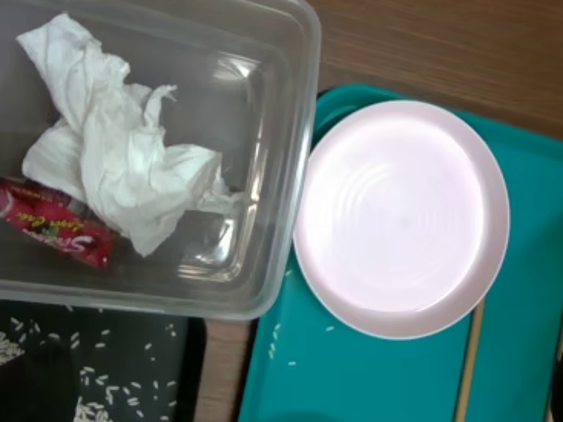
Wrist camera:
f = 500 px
The white plate at (402, 223) sits 32.0 cm from the gripper's fingertips.
In this image, the tissue at (98, 155) sits on the gripper's left.
Depth-wise, along the approach, the tissue at (98, 155) lies in front of the fingers by 20.9 cm.
